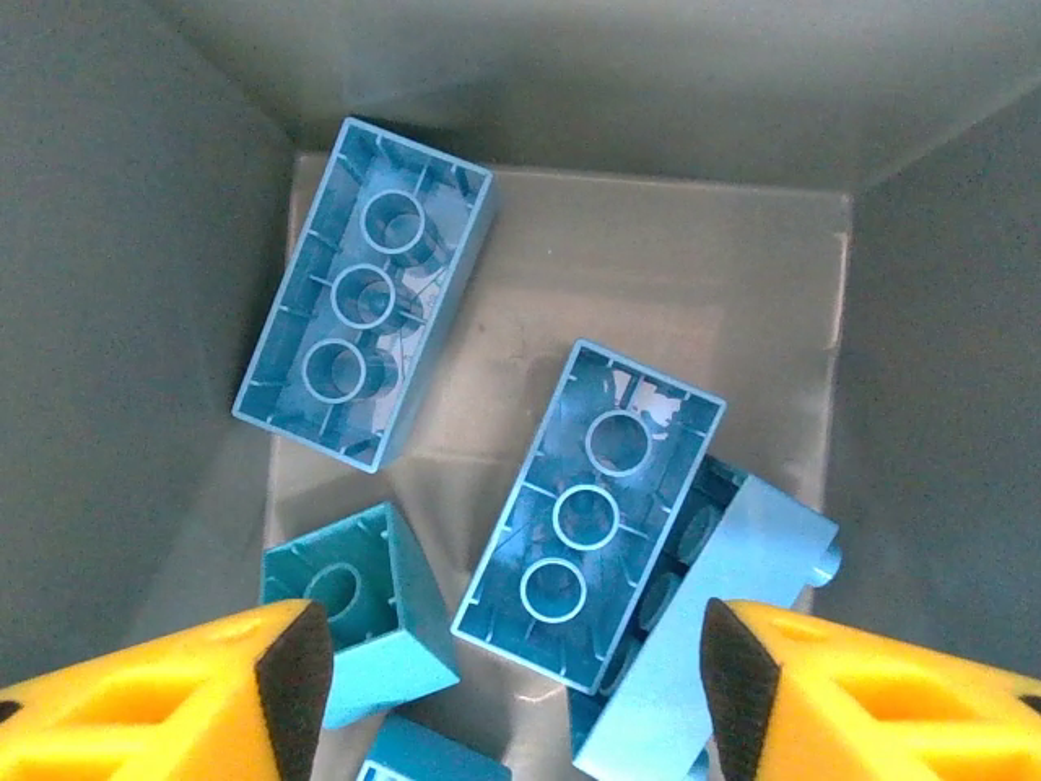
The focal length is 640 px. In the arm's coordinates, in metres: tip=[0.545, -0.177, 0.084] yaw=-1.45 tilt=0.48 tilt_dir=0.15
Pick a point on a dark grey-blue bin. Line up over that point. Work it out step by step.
Dark grey-blue bin: at (147, 324)
Where the gripper would land: (518, 575)
Offset right in the picture ~ -0.058 m
Offset up in the picture ~ 0.046 m
Picture right, in the arm's axes = (cos(yaw), sin(yaw)) = (cos(-1.45), sin(-1.45)) = (0.121, -0.993)
Picture up, in the arm's axes = (-sin(yaw), cos(yaw)) = (0.993, 0.121)
Move = offset right * picture right + offset up * picture up = -0.058 * (0.121, -0.993) + 0.046 * (0.993, 0.121) = (0.039, 0.063) m
Target = tip + move = (0.545, -0.177) + (0.039, 0.063) = (0.584, -0.114) m
Distance to move = sqrt(0.039**2 + 0.063**2) = 0.074 m
Lined up before the move (within 0.02 m)? 0.074 >= 0.02, so no
